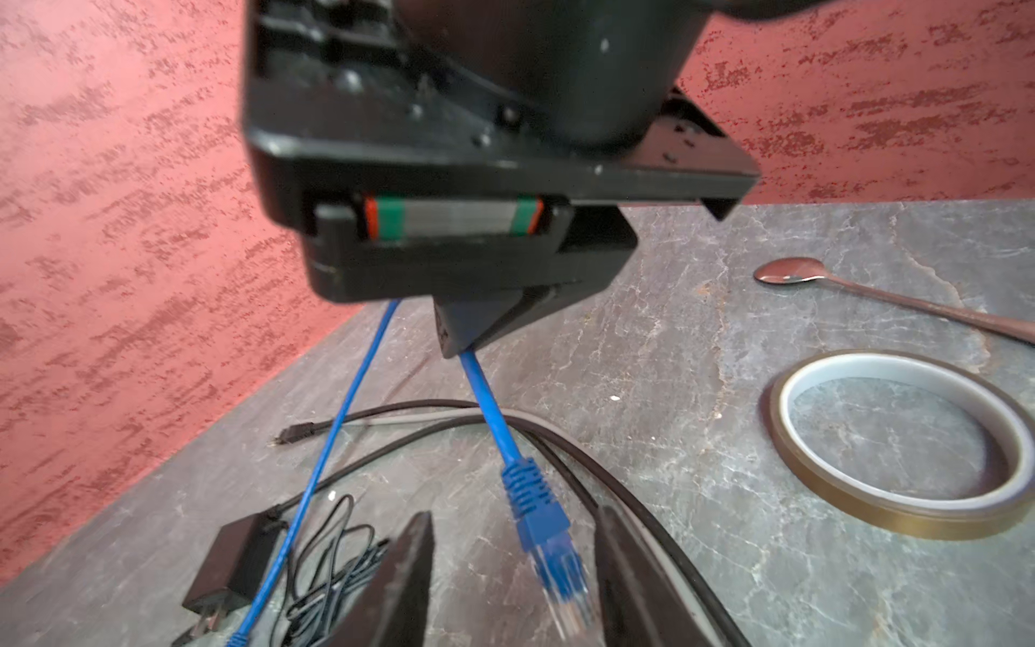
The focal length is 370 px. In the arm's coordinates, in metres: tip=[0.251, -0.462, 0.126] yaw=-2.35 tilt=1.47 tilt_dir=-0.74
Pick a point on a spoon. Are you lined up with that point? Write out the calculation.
Spoon: at (788, 270)
Where the gripper would land if lowered vertically: (510, 532)
Error right in the picture ≈ 0.194 m
Error up in the picture ≈ 0.201 m
Picture right, in the arm's axes = (cos(yaw), sin(yaw)) = (cos(-2.35), sin(-2.35)) = (-0.703, -0.711)
Picture up, in the arm's axes = (-sin(yaw), cos(yaw)) = (0.711, -0.703)
Move = error right · picture right + error up · picture up = 0.194 · (-0.703, -0.711) + 0.201 · (0.711, -0.703) = (0.007, -0.279) m
Goal = tip + move = (0.251, -0.462) + (0.007, -0.279) = (0.258, -0.741) m
Length of the move = √(0.007² + (-0.279)²) = 0.279 m
Lined up (within 0.02 m)? 0.279 ≥ 0.02, so no
